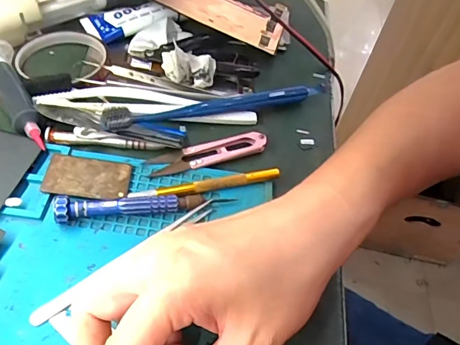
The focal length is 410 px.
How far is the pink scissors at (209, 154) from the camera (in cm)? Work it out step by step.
Opposite edges: (152, 172), (266, 144)
Actual size parallel to the image plane ≈ 9.4 cm
Size in the image = sqrt((266 - 152)^2 + (172 - 144)^2) = 117 px
Distance = focal length * actual size / size in the image = 410 * 9.4 / 117 = 32.9 cm
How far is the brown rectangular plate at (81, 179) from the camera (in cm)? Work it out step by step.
Opposite edges: (46, 172), (129, 184)
Actual size parallel to the image plane ≈ 6.3 cm
Size in the image = sqrt((129 - 46)^2 + (184 - 172)^2) = 84 px
Distance = focal length * actual size / size in the image = 410 * 6.3 / 84 = 30.8 cm
